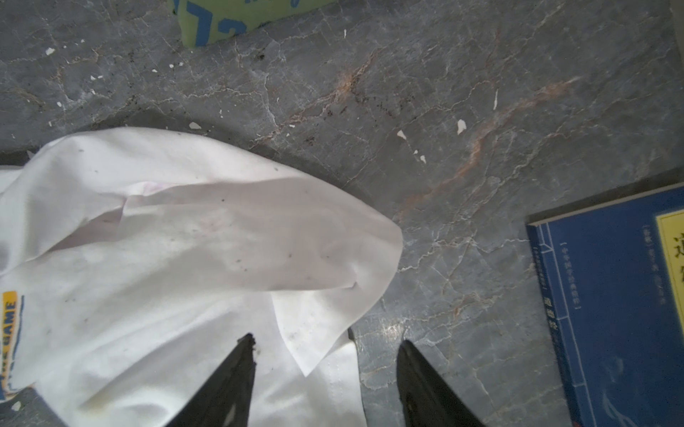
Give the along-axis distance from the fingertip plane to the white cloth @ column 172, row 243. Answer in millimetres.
77 millimetres.
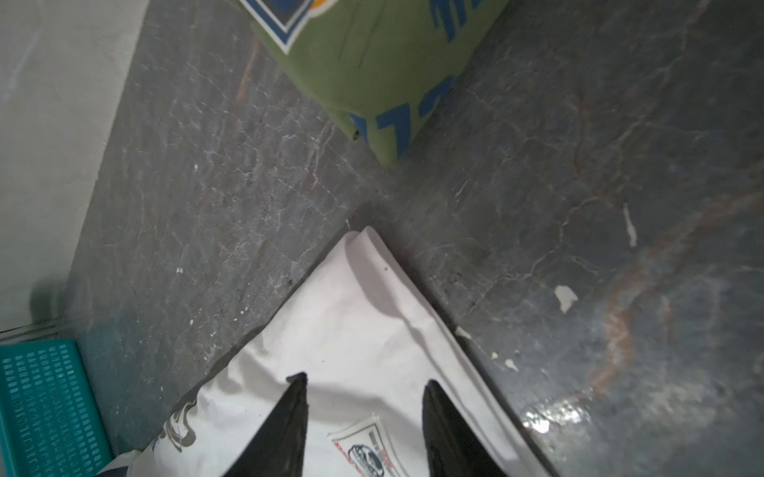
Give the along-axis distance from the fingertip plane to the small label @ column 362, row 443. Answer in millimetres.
32 millimetres.
